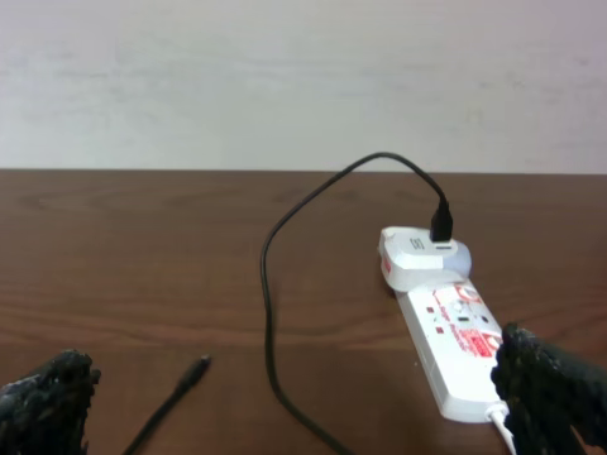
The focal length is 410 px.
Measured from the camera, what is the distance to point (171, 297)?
1.173 ft

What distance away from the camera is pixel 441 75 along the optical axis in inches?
21.51

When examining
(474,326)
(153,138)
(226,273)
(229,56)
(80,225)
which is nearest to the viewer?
(474,326)

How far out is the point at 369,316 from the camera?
0.351m

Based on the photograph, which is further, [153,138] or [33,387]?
[153,138]

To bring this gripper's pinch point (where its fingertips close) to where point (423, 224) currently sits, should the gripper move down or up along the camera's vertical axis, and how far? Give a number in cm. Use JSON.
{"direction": "up", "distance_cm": 3.8}

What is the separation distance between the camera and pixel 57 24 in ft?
1.655

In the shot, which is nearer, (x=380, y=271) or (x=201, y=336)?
(x=201, y=336)

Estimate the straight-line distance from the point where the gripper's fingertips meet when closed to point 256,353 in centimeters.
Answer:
22.6

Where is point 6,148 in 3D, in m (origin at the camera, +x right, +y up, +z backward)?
(-0.446, 0.119, -0.585)

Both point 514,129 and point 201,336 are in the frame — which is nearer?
point 201,336

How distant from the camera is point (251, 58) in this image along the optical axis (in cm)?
53.1

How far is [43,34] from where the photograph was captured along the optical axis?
20.07 inches

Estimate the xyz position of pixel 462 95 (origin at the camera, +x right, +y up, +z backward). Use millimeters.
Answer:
(212, 177, -560)

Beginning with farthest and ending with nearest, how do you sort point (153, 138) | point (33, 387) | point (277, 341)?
point (153, 138) > point (277, 341) > point (33, 387)

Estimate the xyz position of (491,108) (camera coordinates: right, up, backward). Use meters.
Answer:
(0.254, 0.162, -0.569)

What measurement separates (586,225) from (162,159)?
1.838 ft

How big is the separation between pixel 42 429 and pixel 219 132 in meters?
0.538

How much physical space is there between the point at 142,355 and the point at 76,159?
419 mm

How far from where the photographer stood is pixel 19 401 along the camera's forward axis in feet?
0.222

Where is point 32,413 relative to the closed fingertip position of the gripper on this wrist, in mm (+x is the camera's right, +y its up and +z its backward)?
(-43, 1, 24)

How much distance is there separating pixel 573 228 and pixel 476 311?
0.891ft

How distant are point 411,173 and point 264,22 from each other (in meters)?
0.292

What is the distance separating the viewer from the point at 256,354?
0.310m

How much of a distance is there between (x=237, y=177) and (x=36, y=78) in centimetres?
30.7

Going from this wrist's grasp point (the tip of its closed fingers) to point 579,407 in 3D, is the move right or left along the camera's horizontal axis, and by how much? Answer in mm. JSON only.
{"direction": "right", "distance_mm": 53}

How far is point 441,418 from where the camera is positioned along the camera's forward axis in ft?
0.895
